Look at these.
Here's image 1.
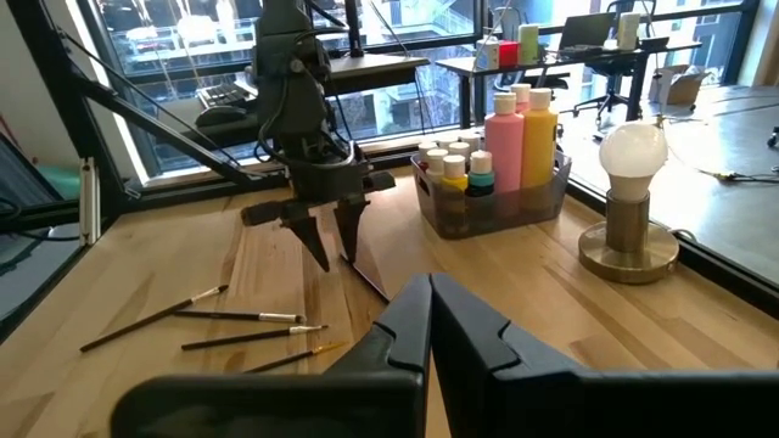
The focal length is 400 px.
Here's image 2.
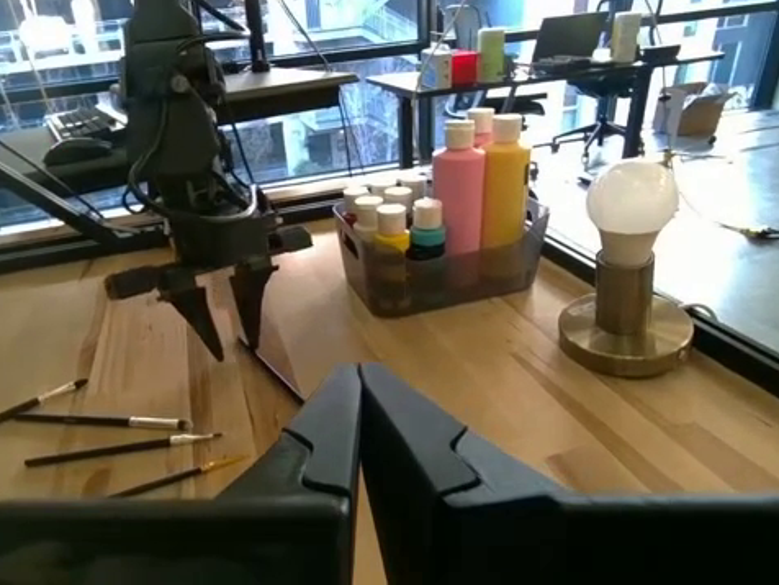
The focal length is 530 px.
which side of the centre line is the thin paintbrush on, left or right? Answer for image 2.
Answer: left
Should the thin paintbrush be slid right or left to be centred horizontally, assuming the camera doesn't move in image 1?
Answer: right
